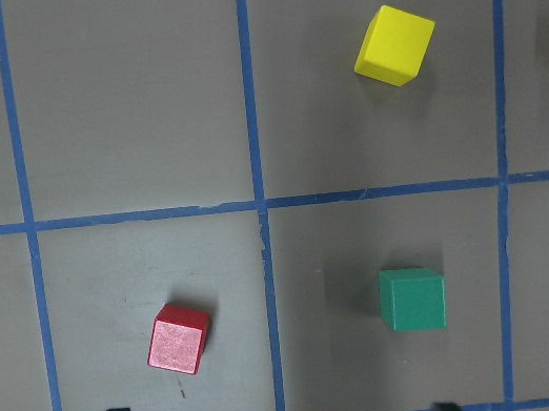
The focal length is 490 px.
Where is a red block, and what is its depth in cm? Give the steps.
Location: (181, 328)
Edges: (171, 369), (185, 308)
Span in the image = √((185 - 171)² + (369 - 308)²) = 63 px
Physical span ≈ 6.3 cm
Depth = focal length × physical span / span in the image = 490 × 6.3 / 63 = 49.0 cm
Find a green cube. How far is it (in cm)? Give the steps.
Location: (410, 292)
Edges: (379, 301), (443, 297)
Span in the image = √((443 - 379)² + (301 - 297)²) = 64 px
Physical span ≈ 6.0 cm
Depth = focal length × physical span / span in the image = 490 × 6.0 / 64 = 45.9 cm
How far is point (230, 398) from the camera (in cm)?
52.1
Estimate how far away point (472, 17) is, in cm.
46.5
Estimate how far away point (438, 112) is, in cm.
47.8
